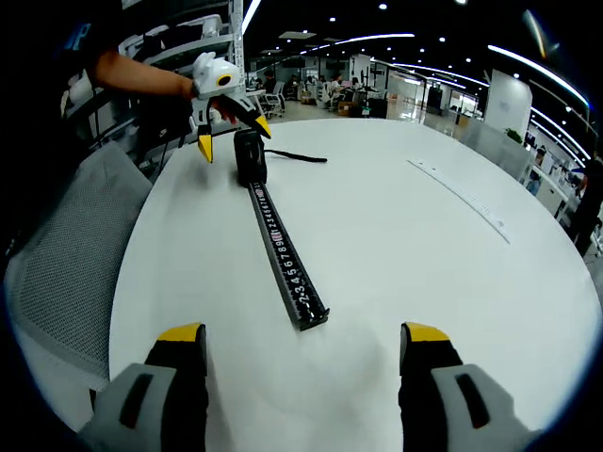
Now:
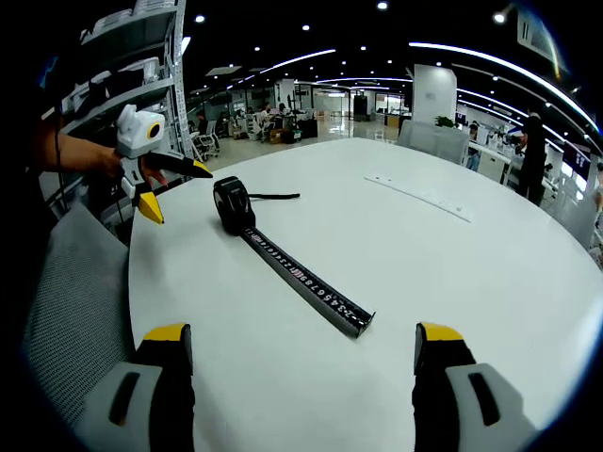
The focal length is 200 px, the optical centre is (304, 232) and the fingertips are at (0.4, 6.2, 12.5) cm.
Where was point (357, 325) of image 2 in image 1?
[305, 315]
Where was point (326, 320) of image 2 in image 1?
[281, 298]
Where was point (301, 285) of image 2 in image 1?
[272, 250]
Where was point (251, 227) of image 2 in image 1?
[260, 181]
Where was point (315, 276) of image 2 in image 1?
[291, 244]
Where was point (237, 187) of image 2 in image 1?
[253, 140]
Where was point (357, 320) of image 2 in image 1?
[309, 310]
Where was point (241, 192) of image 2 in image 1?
[255, 145]
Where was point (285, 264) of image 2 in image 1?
[270, 224]
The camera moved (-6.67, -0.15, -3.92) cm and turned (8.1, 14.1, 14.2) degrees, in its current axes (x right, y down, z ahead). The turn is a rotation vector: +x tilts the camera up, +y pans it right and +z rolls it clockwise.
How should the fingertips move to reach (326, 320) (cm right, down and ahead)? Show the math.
Match in image 1: (281, 298)
Lens distortion: small
With the camera's turn undone = (281, 298) rotated by (-8.1, -14.1, -14.2) degrees = (249, 346)
Disparity in x = 249 - 326 = -77 px
Pixels from centre = 249 - 304 = -55 px
Depth = (focal length * move right - pixels from centre * move ahead) / disparity = (200 * (-6.67) - (-55) * (-3.92)) / (-77) = (-1334 - 215.6) / (-77) = -1549.6 / (-77) = 20.1 cm
Right of the camera ~ 2.4 cm
Down from the camera ~ 9.6 cm
Offset = (right, down, depth) - fingertips = (2.4, 9.6, 20.1) - (0.4, 6.2, 12.5) = (2.0, 3.4, 7.6) cm
Between the fingers? no
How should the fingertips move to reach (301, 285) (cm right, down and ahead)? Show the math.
Match in image 1: (272, 250)
Lens distortion: small
With the camera's turn undone = (272, 250) rotated by (-8.1, -14.1, -14.2) degrees = (227, 296)
Disparity in x = 227 - 301 = -74 px
Pixels from centre = 227 - 304 = -77 px
Depth = (focal length * move right - pixels from centre * move ahead) / disparity = (200 * (-6.67) - (-77) * (-3.92)) / (-74) = (-1334 - 301.84) / (-74) = -1635.84 / (-74) = 22.1 cm
Right of the camera ~ -0.3 cm
Down from the camera ~ 6.0 cm
Offset = (right, down, depth) - fingertips = (-0.3, 6.0, 22.1) - (0.4, 6.2, 12.5) = (-0.7, -0.2, 9.6) cm
Between the fingers? no
